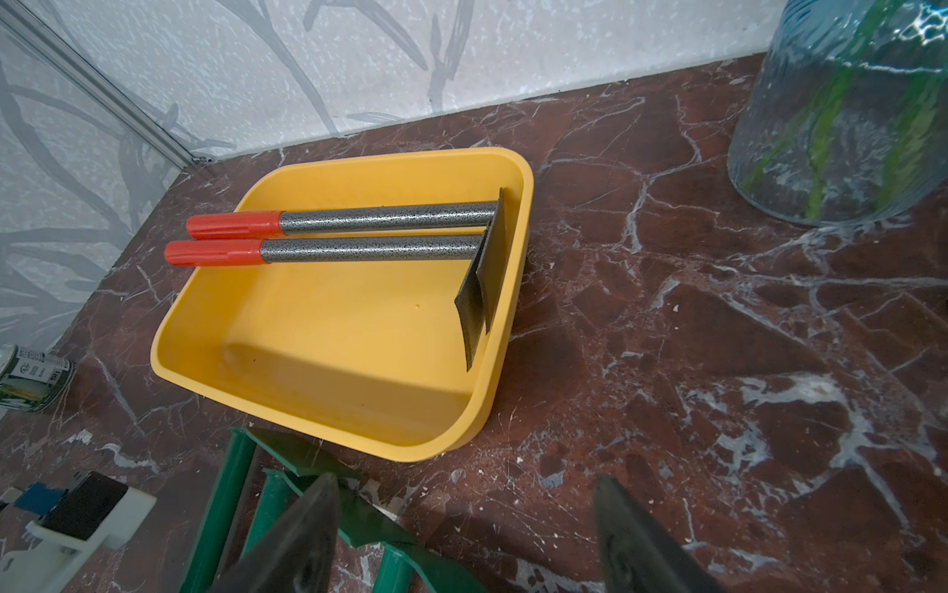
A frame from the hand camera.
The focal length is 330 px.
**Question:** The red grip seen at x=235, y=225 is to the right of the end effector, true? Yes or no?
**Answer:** No

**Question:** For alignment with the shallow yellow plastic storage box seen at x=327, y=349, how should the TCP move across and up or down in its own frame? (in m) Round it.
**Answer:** 0.14 m left, 0.11 m down

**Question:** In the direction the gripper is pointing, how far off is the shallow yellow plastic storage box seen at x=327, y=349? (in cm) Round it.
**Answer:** 22 cm

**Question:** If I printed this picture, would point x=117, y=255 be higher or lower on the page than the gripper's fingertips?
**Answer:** Higher

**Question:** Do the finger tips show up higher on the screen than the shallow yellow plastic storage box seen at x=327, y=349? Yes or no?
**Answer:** No

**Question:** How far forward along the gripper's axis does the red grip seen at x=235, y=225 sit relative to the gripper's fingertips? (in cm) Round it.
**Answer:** 28 cm

